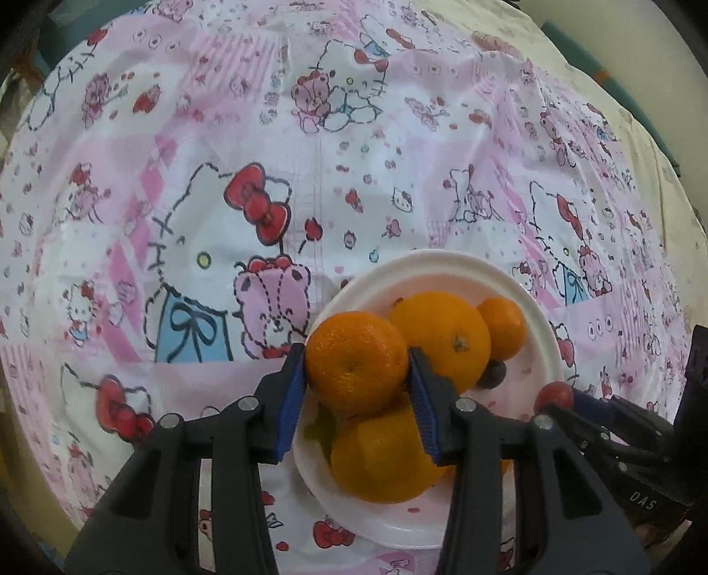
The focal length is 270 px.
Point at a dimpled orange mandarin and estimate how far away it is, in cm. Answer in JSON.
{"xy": [357, 360], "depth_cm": 10.0}
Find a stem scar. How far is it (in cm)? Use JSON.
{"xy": [461, 342], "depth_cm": 12.4}
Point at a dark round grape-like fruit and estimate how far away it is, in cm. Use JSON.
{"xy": [493, 374], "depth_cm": 16.6}
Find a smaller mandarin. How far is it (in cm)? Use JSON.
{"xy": [504, 328], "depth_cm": 15.0}
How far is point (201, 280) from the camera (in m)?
0.134
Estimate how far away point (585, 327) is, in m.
0.198
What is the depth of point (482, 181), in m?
0.220
